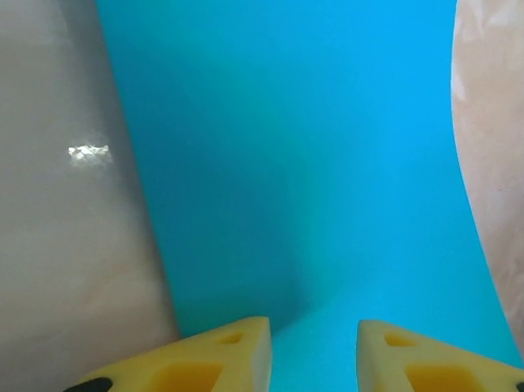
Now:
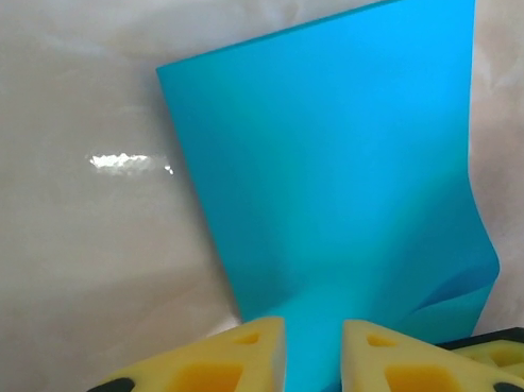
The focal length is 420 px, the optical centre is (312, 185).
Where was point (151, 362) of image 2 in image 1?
on the gripper
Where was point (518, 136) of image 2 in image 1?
[511, 83]
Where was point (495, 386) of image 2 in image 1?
on the gripper
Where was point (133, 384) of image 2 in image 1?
on the gripper
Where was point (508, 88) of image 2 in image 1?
[500, 28]
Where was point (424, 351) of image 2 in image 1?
on the gripper
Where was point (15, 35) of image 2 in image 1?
out of view
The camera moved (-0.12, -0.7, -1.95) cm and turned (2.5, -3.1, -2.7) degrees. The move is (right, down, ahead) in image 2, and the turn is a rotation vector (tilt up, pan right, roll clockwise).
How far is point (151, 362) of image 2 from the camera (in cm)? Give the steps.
Match in image 1: it moves with the camera, so can't triangulate
Estimated depth: about 6.9 cm
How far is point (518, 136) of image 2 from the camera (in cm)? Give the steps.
Match in image 1: (511, 83)
Lens distortion: small
Corrected for the turn = (511, 83) rotated by (-2.5, 3.1, 2.7) degrees = (542, 110)
Parallax in y = 110 - 136 = -26 px
Pixels from centre = 110 - 185 = -75 px
Depth = (focal length * move down - pixels from centre * move ahead) / parallax = (420 * (-0.7) - (-75) * (-1.95)) / (-26) = (-294 - 146.25) / (-26) = -440.25 / (-26) = 16.9 cm
